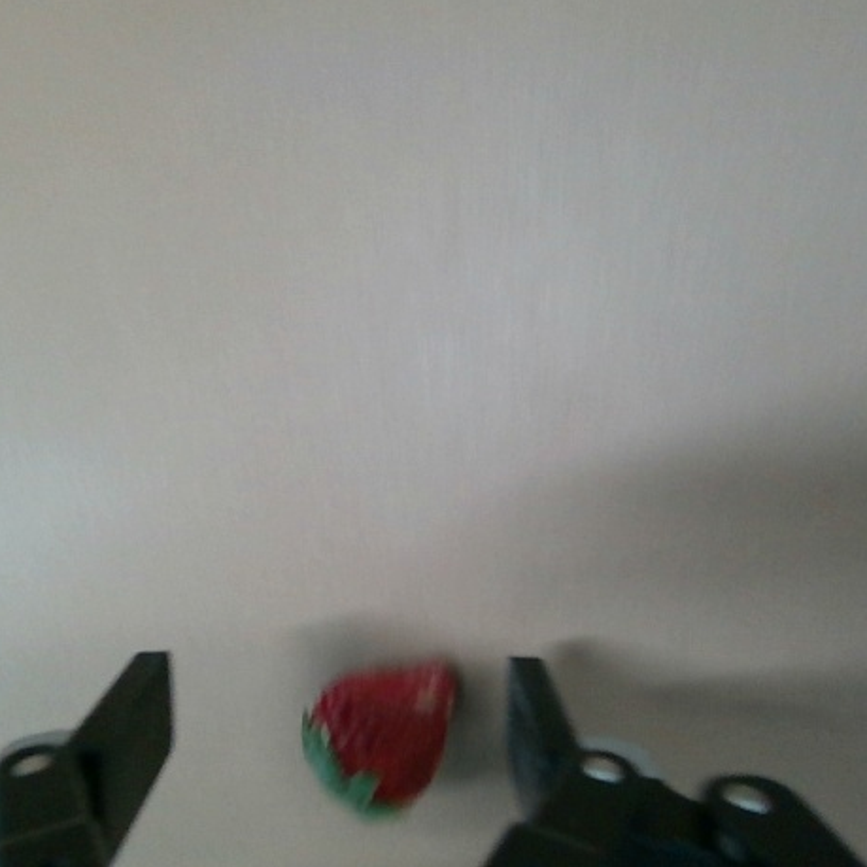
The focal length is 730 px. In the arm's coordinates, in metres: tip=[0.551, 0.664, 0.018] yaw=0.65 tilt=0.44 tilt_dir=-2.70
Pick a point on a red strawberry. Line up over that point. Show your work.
Red strawberry: at (376, 726)
Going straight down, the gripper lands at: (385, 653)
Error right in the picture ~ 0.005 m
Error up in the picture ~ -0.012 m
Picture right, in the arm's axes = (cos(yaw), sin(yaw)) = (cos(0.65), sin(0.65)) = (0.796, 0.605)
Picture up, in the arm's axes = (-sin(yaw), cos(yaw)) = (-0.605, 0.796)
Move = error right * picture right + error up * picture up = 0.005 * (0.796, 0.605) + (-0.012) * (-0.605, 0.796) = (0.011, -0.007) m
New position = tip + move = (0.551, 0.664) + (0.011, -0.007) = (0.562, 0.657) m
Length of the move = sqrt(0.011**2 + (-0.007)**2) = 0.013 m
Lined up to begin with (within 0.02 m)? 0.013 < 0.02, so yes
